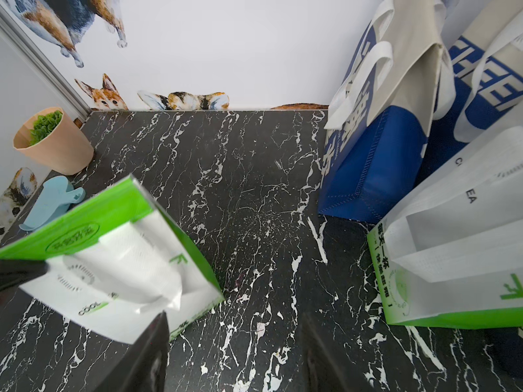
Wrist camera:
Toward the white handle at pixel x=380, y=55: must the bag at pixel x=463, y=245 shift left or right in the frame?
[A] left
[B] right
[A]
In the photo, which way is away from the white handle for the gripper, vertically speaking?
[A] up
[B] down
[B]
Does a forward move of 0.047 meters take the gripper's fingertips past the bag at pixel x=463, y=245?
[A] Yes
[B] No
[B]
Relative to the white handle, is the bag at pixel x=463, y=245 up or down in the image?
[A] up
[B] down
[B]
